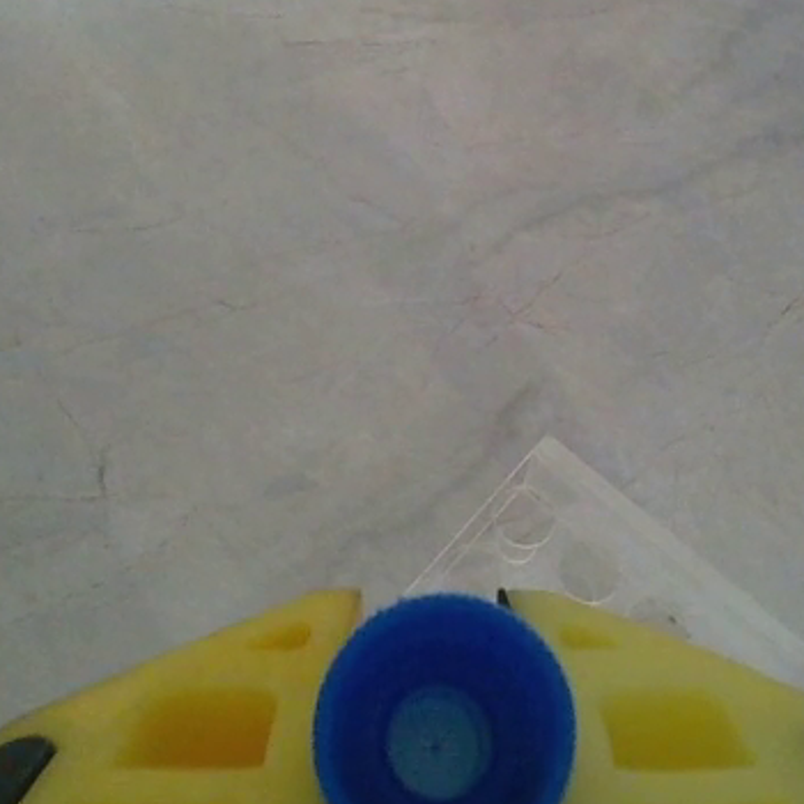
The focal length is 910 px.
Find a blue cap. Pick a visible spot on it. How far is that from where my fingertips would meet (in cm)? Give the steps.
Where the fingertips would meet: pixel (433, 639), depth ≈ 9.3 cm
Blue cap: pixel (442, 727), depth ≈ 6.5 cm
Ahead = object depth - fingertip depth = 6.5 - 9.3 = -2.8 cm
Right of the fingertips ≈ 0.0 cm
Down from the fingertips ≈ -0.4 cm
Straight-line distance = √(ahead² + right² + down²) = √((-2.8)² + 0.0² + (-0.4)²) = 2.8 cm
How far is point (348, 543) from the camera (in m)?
0.241
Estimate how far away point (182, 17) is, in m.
0.335
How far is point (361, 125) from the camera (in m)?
0.309
